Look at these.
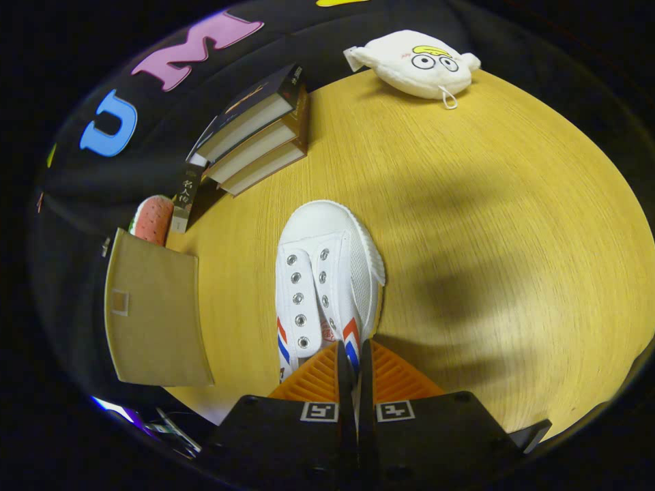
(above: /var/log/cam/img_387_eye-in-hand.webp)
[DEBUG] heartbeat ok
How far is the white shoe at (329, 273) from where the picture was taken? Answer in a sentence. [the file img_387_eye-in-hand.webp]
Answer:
From the lens, the white shoe at (329, 273) is about 5.9 inches away.
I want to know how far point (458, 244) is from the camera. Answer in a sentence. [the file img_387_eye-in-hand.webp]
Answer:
By my estimate, point (458, 244) is 6.1 inches from the camera.
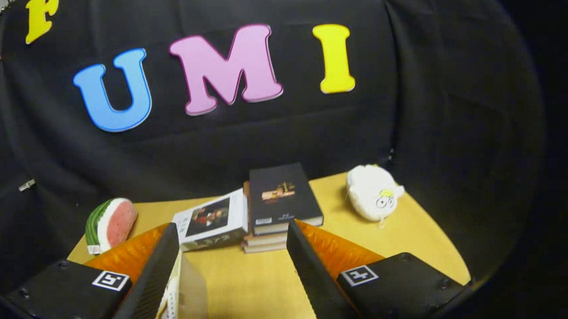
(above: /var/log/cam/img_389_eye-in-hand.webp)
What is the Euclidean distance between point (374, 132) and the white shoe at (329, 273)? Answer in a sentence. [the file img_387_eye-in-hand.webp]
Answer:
distance from point (374, 132) to the white shoe at (329, 273) is roughly 8.6 inches
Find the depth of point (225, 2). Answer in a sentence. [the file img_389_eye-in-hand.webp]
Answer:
Point (225, 2) has a depth from the camera of 22.2 inches.
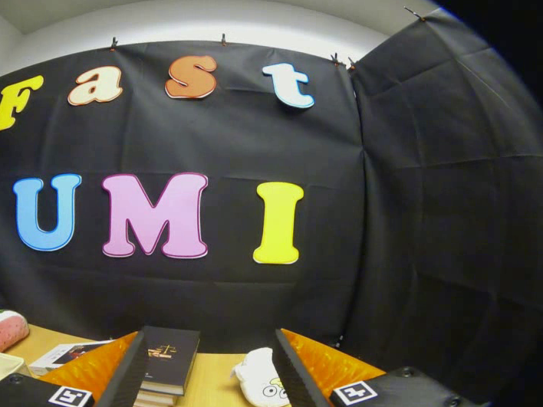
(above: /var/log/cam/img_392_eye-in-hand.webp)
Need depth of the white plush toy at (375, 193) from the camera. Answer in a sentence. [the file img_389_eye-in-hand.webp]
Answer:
The white plush toy at (375, 193) sits 22.5 inches from the camera.
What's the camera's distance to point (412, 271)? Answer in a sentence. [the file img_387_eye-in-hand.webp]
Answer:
Relative to the camera, point (412, 271) sits at a depth of 6.7 inches.
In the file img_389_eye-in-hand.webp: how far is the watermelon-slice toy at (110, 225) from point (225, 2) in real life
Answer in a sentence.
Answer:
The estimated distance from the watermelon-slice toy at (110, 225) to point (225, 2) is 37.6 inches.
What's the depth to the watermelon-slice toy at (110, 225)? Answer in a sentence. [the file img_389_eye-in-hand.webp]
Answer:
The depth at the watermelon-slice toy at (110, 225) is 19.1 inches.
